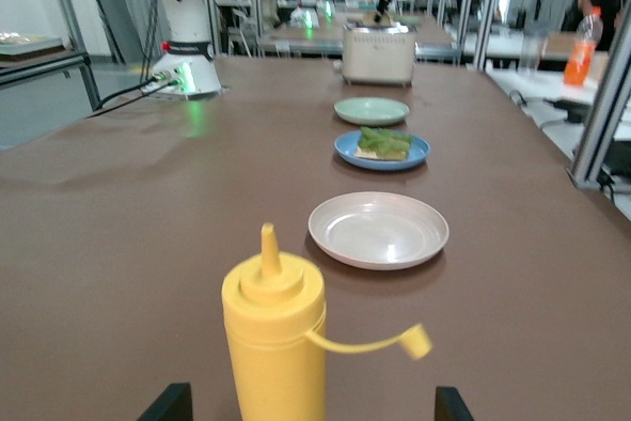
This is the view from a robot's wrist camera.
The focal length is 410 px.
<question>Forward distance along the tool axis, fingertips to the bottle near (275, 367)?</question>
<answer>That'd be 7.0 centimeters.</answer>
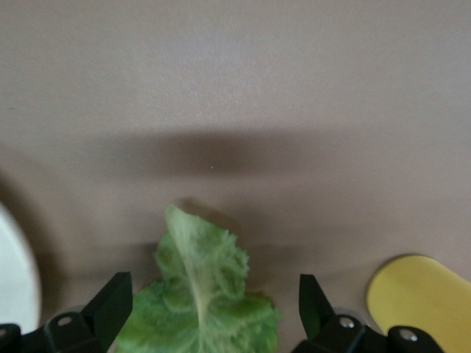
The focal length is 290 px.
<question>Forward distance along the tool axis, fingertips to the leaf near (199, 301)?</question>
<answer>That'd be 1.7 centimeters.</answer>
